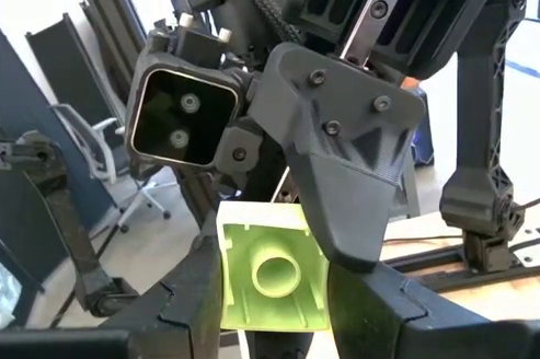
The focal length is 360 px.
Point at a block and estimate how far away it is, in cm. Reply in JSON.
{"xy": [274, 278], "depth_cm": 9.5}
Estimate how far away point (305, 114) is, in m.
0.112
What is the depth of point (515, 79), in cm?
283.1
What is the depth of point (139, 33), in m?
0.364
